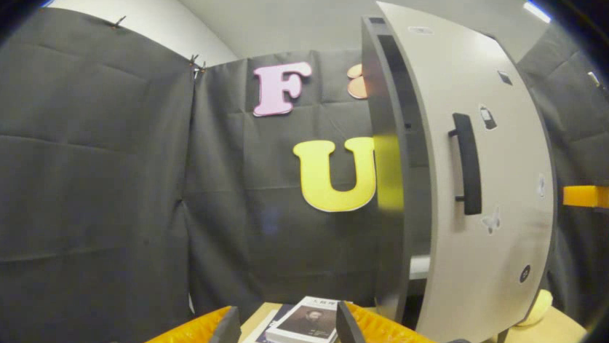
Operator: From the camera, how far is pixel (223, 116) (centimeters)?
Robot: around 31.0 cm
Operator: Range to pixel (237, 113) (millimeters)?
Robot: around 309 mm
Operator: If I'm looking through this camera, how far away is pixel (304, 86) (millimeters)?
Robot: around 312 mm
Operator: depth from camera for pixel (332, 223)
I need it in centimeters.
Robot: around 24.9 cm
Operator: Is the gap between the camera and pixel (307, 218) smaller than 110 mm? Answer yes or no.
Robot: no
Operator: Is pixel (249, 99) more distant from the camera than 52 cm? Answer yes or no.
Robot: no
